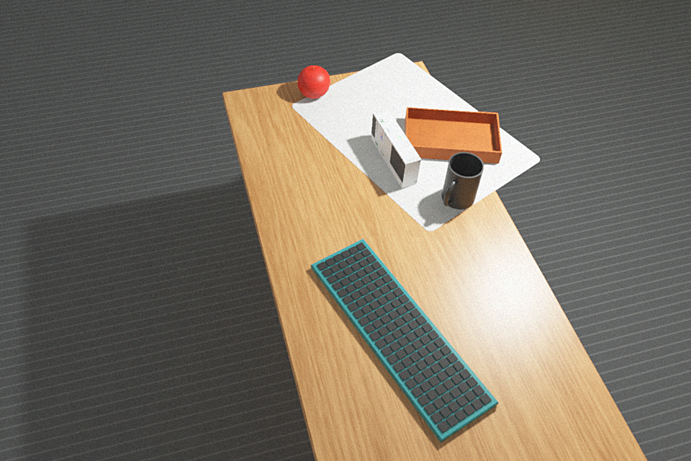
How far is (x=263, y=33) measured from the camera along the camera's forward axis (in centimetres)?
289.4

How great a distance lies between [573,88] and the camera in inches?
107.34

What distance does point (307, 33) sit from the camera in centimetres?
290.4

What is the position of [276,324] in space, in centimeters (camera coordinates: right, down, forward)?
(-21.0, 28.4, 198.9)

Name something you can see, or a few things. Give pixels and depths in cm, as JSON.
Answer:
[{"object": "box", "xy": [395, 148], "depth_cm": 146.5}, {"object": "keyboard", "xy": [404, 340], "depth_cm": 123.8}]

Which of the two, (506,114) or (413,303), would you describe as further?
(506,114)

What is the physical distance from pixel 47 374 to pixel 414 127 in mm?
1236

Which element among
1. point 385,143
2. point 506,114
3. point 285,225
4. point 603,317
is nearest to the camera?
point 285,225

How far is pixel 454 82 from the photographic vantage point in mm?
2726

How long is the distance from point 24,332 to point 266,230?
39.13 inches

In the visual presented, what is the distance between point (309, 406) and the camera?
1.169 meters

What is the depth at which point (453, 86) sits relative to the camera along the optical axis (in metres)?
2.708

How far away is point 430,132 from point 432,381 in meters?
0.669

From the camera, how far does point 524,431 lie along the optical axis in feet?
3.784

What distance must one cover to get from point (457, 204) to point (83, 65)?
194.1 cm

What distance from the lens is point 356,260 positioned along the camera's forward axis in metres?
1.353

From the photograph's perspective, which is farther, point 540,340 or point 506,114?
point 506,114

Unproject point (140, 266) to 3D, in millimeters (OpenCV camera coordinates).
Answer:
(-656, 116, 2104)
